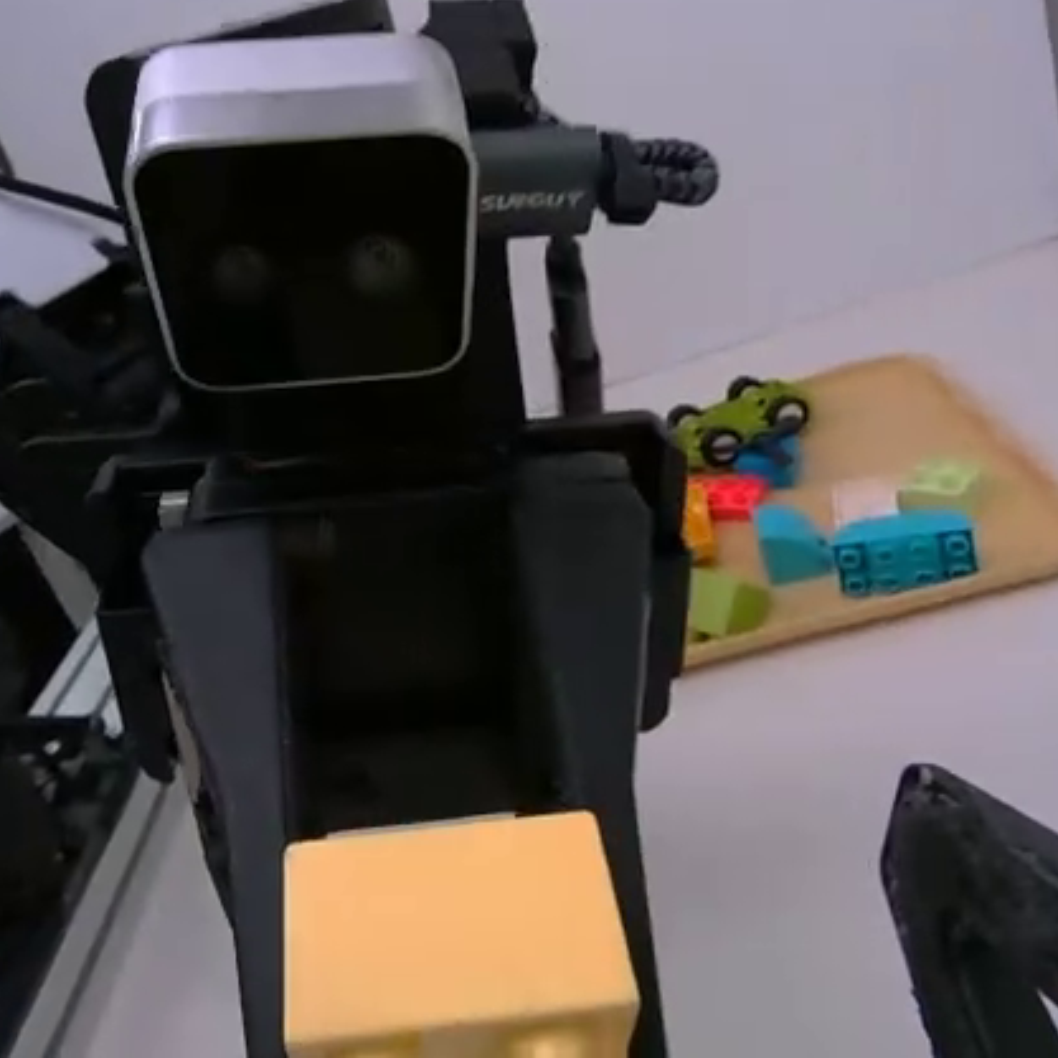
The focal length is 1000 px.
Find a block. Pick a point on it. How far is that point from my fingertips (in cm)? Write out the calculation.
Where the fingertips would meet: pixel (434, 825), depth ~ 9.5 cm
Block: pixel (460, 919), depth ~ 9.1 cm
Ahead = object depth - fingertip depth = 9.1 - 9.5 = -0.4 cm
Right of the fingertips ~ 0.2 cm
Down from the fingertips ~ 0.7 cm
Total distance = sqrt(ahead**2 + right**2 + down**2) = sqrt((-0.4)**2 + 0.2**2 + 0.7**2) = 0.8 cm
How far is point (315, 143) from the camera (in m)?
0.12
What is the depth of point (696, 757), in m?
0.45
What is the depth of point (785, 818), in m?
0.40
